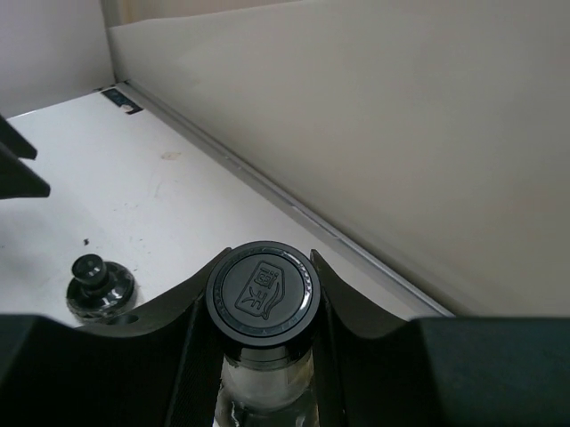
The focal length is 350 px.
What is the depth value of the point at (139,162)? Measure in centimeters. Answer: 59.6 centimeters
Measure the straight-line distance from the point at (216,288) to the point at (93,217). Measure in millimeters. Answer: 484 millimeters
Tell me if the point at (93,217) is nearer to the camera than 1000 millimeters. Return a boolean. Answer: True
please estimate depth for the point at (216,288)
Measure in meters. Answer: 0.097 meters
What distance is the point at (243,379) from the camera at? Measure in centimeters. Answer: 11.4 centimeters
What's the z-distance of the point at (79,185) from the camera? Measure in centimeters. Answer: 54.3 centimeters
